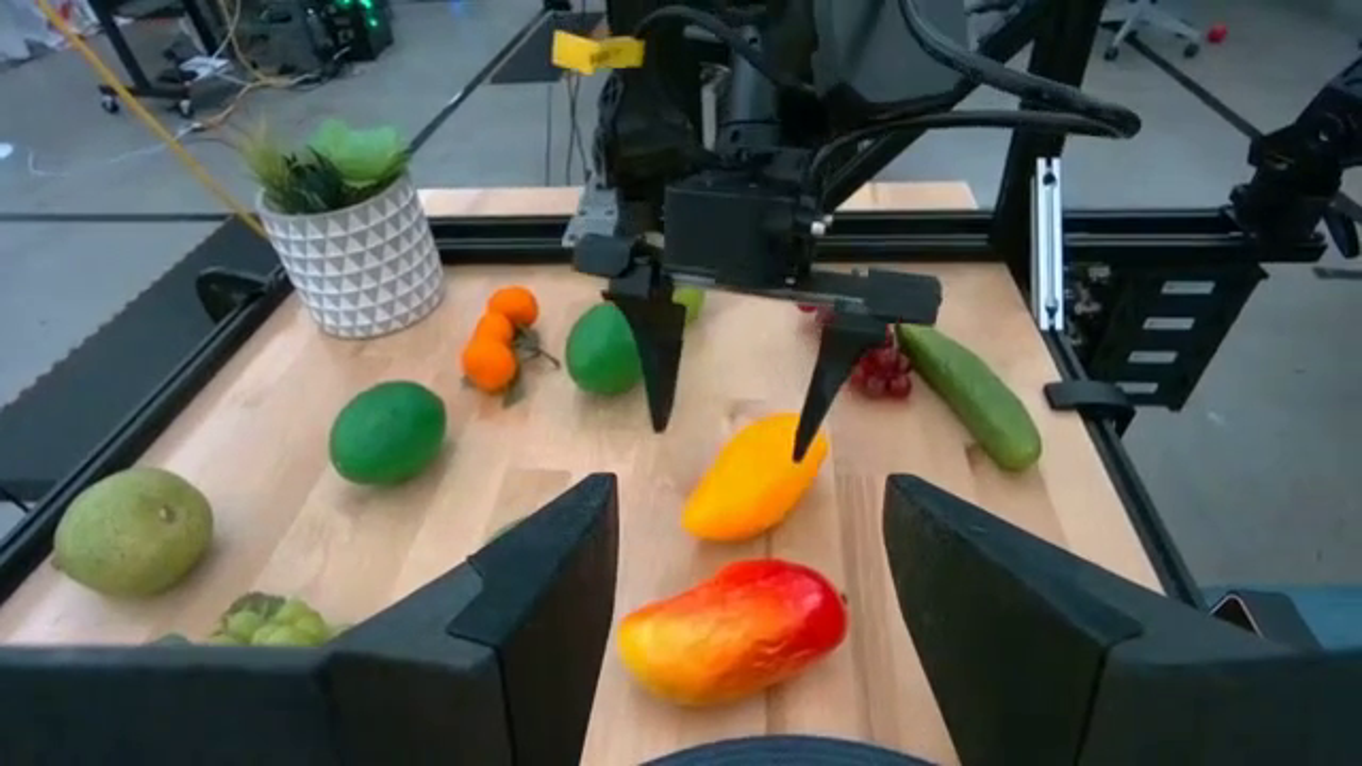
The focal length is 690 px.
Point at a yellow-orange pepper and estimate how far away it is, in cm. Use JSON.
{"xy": [756, 479], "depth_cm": 42.0}
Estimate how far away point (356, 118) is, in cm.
358.8
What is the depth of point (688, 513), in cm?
42.2
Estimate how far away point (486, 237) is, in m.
0.743
